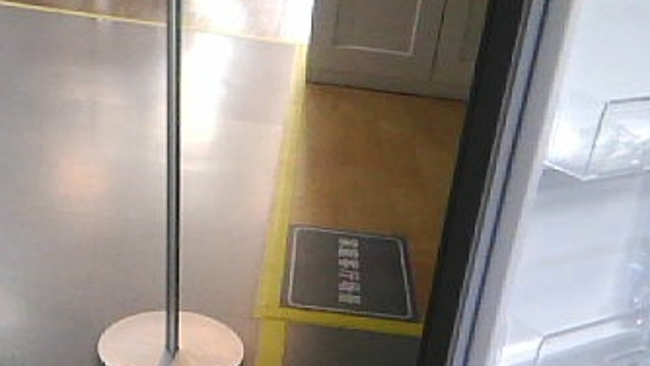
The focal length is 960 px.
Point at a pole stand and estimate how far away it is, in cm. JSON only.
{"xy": [135, 359], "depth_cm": 177.1}
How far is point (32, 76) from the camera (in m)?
3.339
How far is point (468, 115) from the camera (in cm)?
103.8
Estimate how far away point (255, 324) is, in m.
2.011
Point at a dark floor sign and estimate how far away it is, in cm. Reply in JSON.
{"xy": [343, 271], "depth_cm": 228.2}
